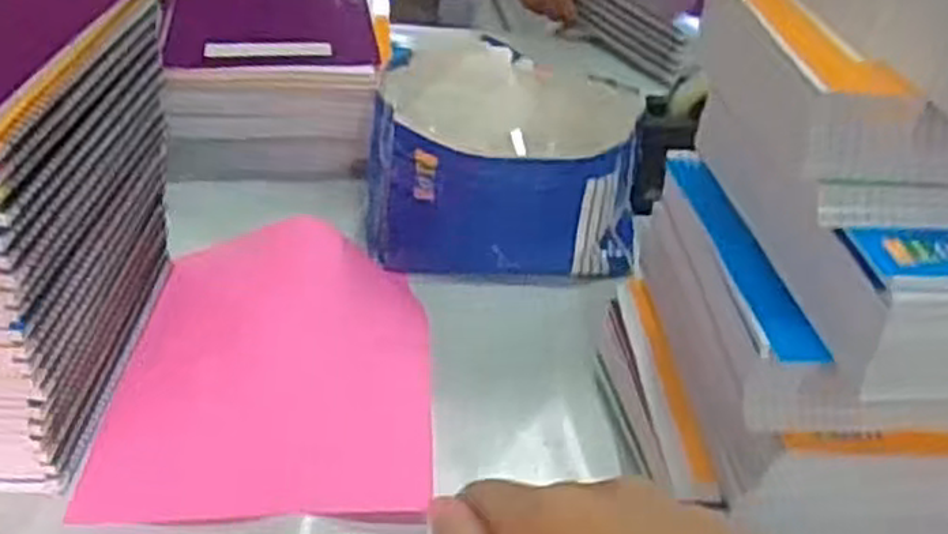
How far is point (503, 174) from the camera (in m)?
0.766
